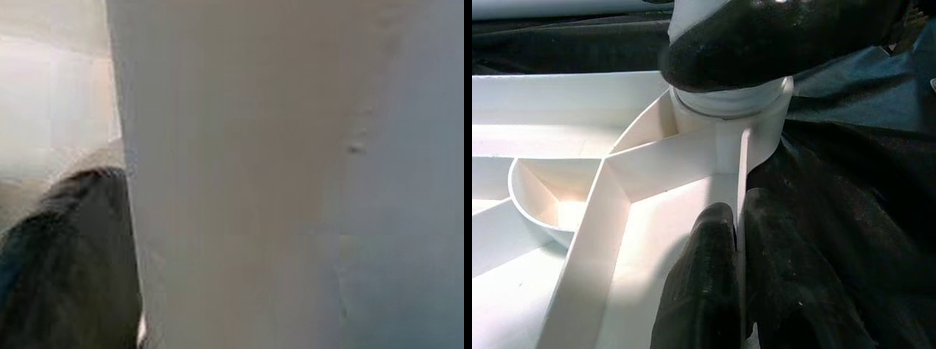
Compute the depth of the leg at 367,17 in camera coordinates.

5.0cm

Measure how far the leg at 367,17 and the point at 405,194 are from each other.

1.3cm

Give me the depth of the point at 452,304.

6.0cm

